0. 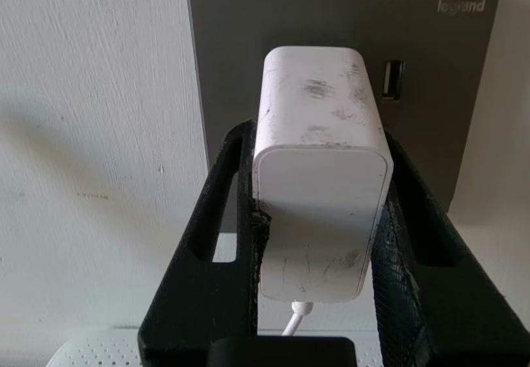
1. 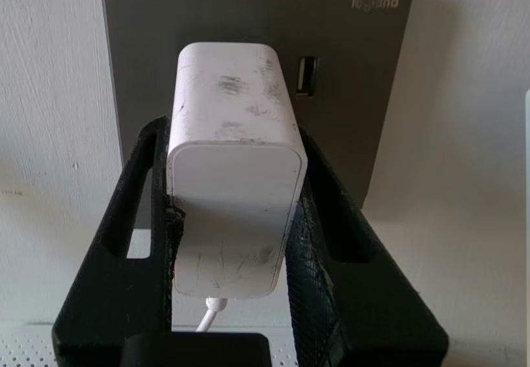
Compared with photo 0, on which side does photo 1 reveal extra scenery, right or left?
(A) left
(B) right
B
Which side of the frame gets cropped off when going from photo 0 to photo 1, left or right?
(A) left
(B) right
A
